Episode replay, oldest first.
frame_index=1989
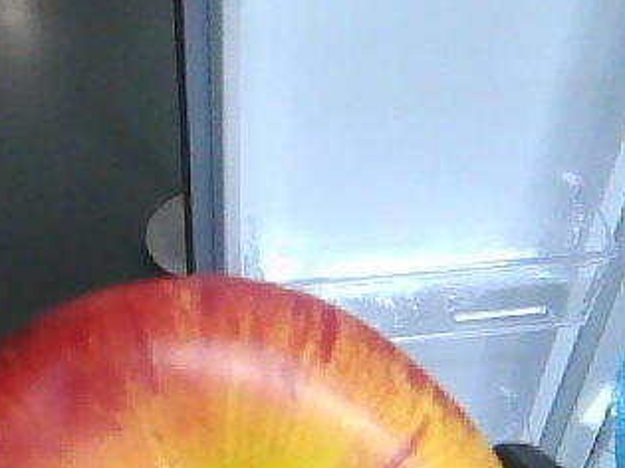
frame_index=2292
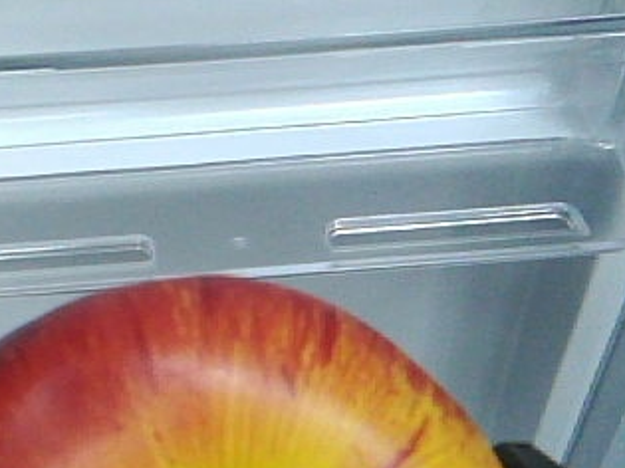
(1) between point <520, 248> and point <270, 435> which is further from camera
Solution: Point <520, 248>
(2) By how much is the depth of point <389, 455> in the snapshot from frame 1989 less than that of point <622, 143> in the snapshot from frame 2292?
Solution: 25.1 centimetres
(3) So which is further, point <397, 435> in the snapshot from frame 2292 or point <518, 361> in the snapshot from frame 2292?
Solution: Point <518, 361> in the snapshot from frame 2292
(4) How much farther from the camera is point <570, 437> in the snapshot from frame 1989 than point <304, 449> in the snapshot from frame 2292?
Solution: 96.9 centimetres
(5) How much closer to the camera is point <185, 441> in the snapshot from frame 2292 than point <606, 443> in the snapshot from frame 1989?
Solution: 107.8 centimetres
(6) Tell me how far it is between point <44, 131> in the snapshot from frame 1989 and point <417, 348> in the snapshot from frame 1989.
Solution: 146.6 centimetres
